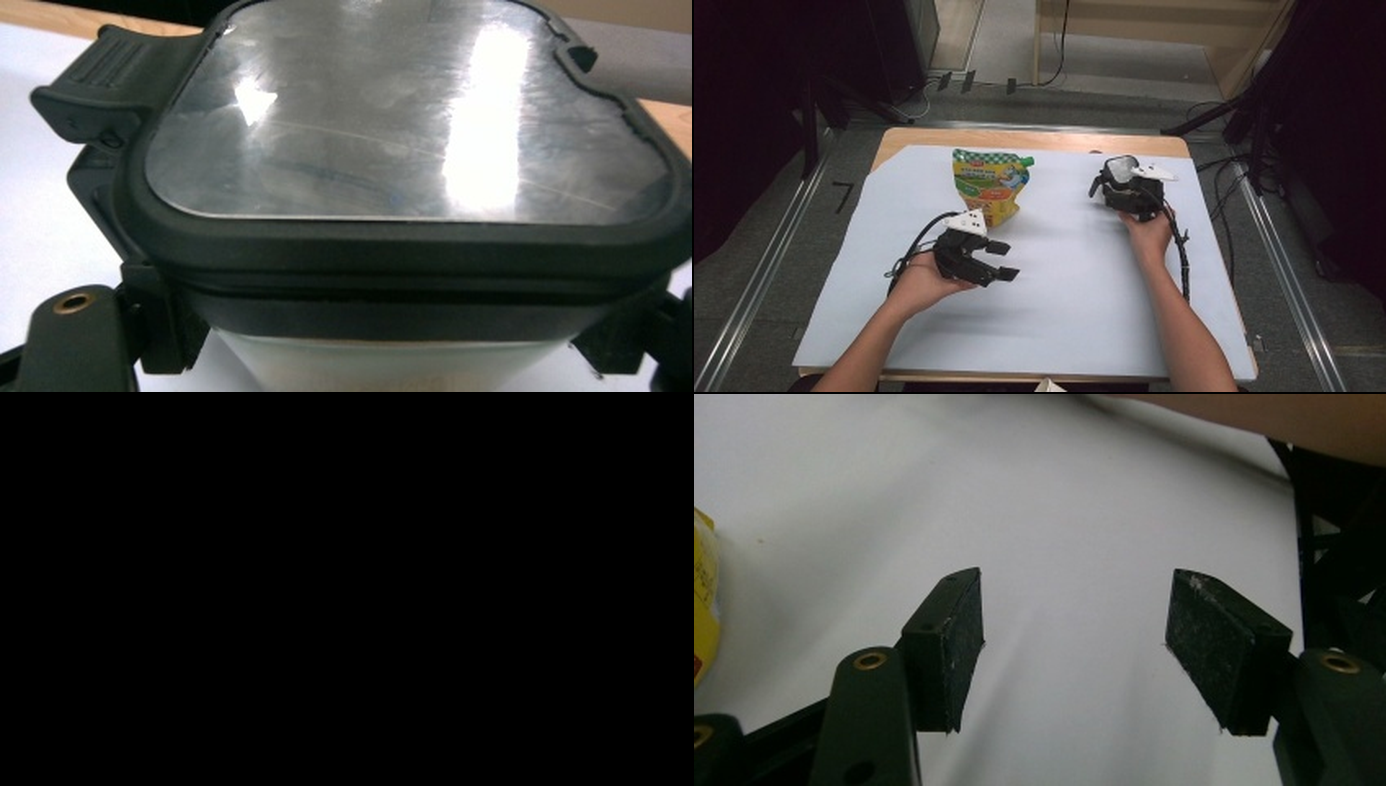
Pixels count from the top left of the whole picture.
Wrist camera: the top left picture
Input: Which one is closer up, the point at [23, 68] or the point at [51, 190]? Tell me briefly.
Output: The point at [51, 190] is the nearer one.
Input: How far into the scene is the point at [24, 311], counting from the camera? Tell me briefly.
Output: The depth is 0.132 m.
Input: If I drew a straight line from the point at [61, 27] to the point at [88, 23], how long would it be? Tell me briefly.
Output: Just about 0.022 m.
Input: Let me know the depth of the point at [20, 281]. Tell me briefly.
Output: Depth: 0.141 m.
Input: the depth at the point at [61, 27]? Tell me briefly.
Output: Close to 0.316 m.
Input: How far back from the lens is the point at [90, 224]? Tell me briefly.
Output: 0.159 m or so.
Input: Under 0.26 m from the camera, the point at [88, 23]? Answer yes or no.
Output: No
